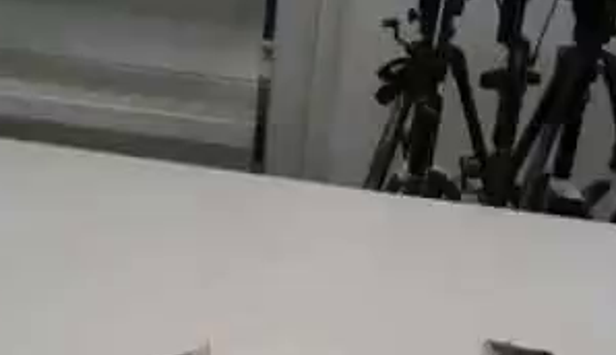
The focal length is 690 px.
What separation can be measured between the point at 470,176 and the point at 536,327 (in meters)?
0.789

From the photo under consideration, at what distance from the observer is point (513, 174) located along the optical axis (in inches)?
47.57

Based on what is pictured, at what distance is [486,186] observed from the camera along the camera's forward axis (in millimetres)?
1196

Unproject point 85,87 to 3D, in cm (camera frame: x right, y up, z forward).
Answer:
(-40.5, 16.3, 128.2)

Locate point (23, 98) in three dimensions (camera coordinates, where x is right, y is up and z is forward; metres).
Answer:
(-0.470, 0.130, 1.162)

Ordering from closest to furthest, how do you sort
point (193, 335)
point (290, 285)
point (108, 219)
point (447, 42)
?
point (193, 335) → point (290, 285) → point (108, 219) → point (447, 42)

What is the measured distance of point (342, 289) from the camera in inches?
17.30

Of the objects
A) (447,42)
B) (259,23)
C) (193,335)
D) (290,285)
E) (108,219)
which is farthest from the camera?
(259,23)

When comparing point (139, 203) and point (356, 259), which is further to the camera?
point (139, 203)

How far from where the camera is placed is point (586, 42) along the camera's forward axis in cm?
118.0

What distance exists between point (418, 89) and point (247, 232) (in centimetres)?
66.0

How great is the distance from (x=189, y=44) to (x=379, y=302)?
3.775 feet

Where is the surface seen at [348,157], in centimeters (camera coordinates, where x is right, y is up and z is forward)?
(9.8, 4.5, 164.4)

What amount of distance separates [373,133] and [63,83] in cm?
69.4

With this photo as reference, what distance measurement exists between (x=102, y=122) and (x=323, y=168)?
0.641 meters

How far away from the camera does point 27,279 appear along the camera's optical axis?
1.352ft

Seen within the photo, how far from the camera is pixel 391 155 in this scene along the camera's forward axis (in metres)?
1.189

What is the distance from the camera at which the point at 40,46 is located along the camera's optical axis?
1529 millimetres

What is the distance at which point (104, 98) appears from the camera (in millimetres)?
1232

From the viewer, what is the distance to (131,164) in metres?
0.650

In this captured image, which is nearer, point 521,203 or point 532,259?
point 532,259

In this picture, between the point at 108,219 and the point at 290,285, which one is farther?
the point at 108,219

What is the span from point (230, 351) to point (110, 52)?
4.147 feet
